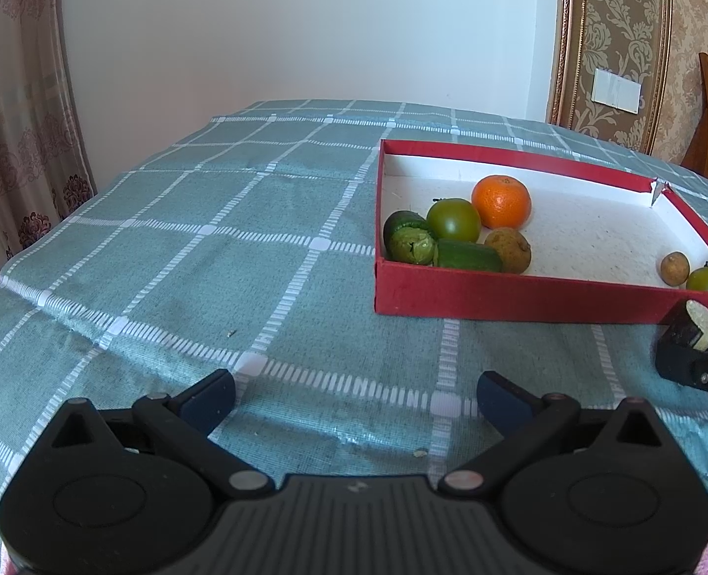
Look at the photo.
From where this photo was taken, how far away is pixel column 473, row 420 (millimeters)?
141 millimeters
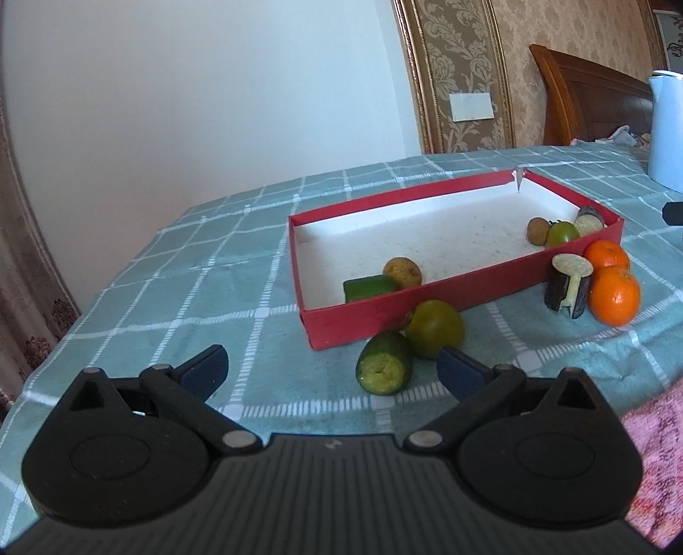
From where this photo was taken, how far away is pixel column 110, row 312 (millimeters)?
319 millimeters
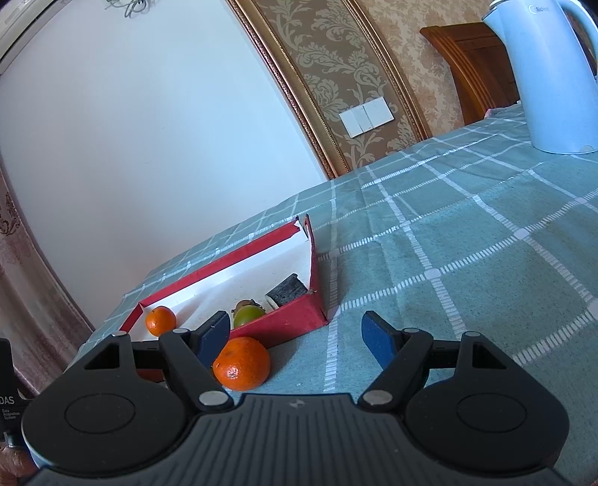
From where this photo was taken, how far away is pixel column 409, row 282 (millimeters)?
211 millimeters
